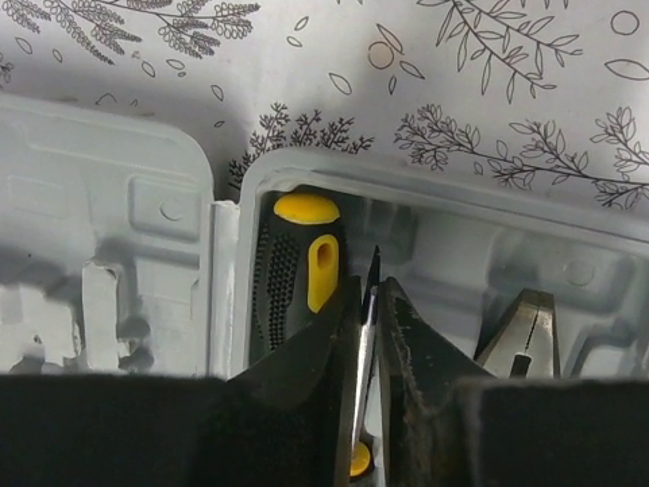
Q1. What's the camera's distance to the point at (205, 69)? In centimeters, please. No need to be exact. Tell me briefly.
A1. The point at (205, 69) appears at a camera distance of 16 cm.

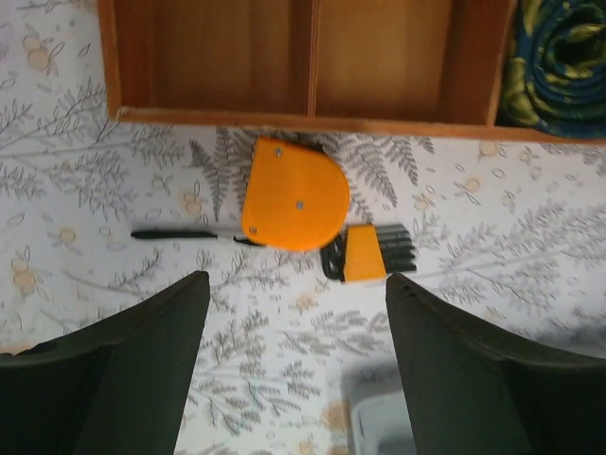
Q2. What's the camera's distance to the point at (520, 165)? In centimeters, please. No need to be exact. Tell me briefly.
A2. The point at (520, 165) appears at a camera distance of 22 cm.

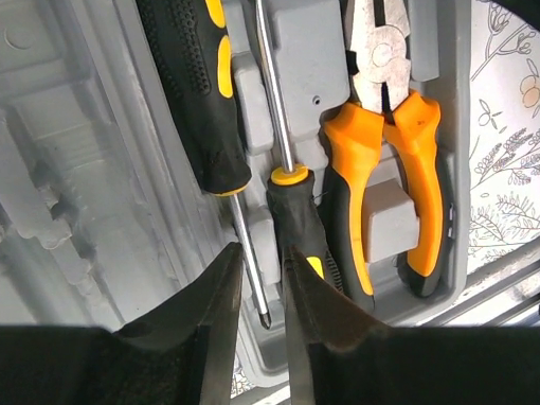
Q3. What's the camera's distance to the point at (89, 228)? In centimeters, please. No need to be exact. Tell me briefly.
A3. The point at (89, 228) appears at a camera distance of 15 cm.

